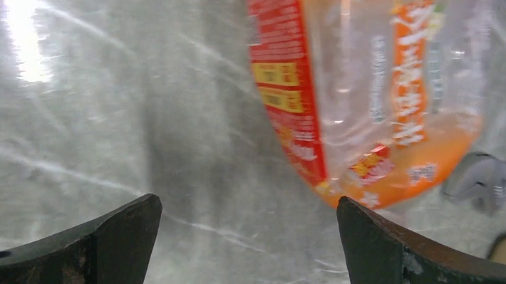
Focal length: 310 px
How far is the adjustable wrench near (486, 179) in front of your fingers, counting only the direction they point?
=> Roughly 76 mm ahead of the tips.
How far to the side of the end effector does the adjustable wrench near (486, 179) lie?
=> Looks like 199 mm right.
